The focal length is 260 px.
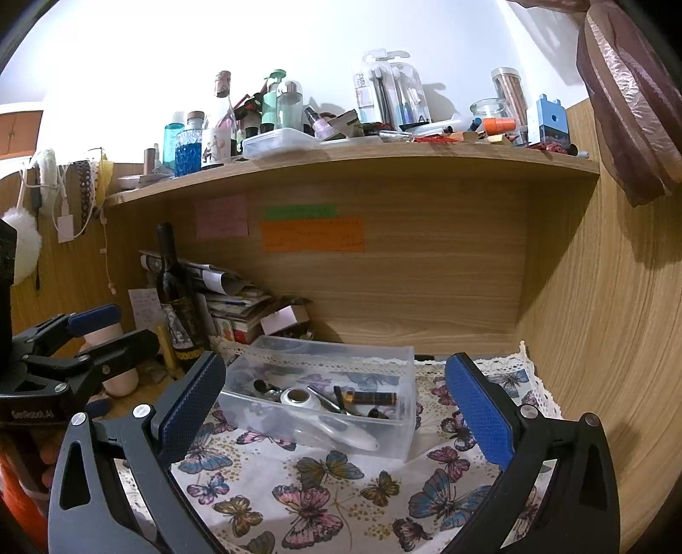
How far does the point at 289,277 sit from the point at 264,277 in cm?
5.6

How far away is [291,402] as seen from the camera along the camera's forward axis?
32.5cm

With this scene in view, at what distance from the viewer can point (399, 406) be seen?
1.160 feet

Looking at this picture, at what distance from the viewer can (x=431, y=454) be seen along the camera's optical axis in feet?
0.84

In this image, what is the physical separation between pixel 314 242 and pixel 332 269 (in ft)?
0.20

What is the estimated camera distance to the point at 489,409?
0.226 feet

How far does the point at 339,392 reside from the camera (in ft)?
1.27

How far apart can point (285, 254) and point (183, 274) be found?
0.20 metres

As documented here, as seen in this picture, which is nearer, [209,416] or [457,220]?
[209,416]

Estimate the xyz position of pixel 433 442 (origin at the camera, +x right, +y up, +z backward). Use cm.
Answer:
(12.6, -20.4, -27.3)

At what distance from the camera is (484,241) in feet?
1.36

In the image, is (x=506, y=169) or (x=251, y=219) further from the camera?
(x=251, y=219)

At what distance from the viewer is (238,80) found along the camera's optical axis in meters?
0.44

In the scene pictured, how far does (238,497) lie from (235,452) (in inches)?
2.84

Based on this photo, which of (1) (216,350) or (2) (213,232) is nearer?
(1) (216,350)

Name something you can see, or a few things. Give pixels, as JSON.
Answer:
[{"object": "wooden wall", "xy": [596, 319]}]

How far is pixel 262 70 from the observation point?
424mm

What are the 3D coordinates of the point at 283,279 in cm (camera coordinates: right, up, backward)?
(-10.5, 0.7, -53.3)
